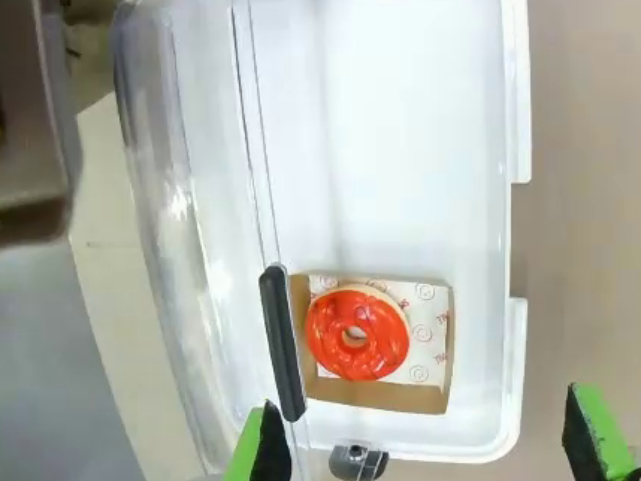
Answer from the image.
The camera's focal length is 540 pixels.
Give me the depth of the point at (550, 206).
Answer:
About 41.1 centimeters
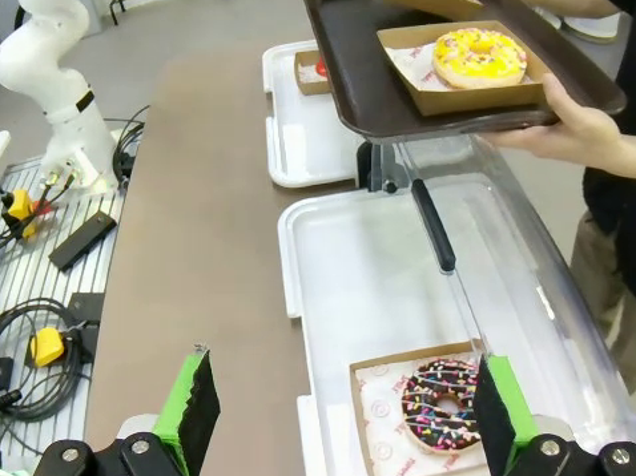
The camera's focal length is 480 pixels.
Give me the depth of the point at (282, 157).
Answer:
About 73.6 centimeters
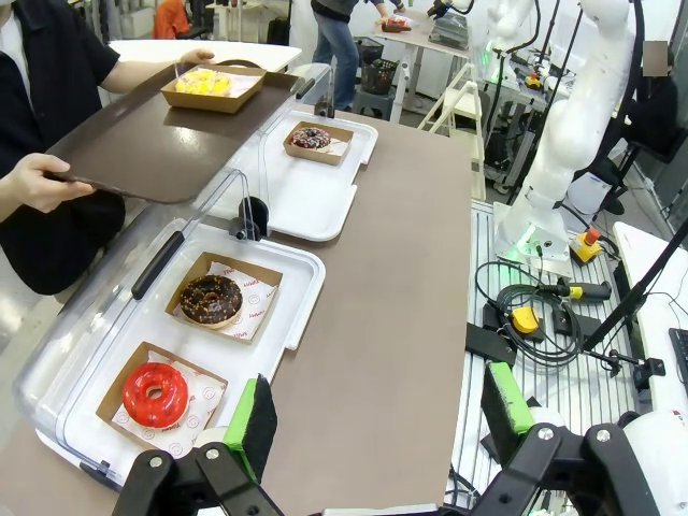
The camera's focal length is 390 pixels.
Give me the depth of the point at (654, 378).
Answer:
About 65.3 centimeters
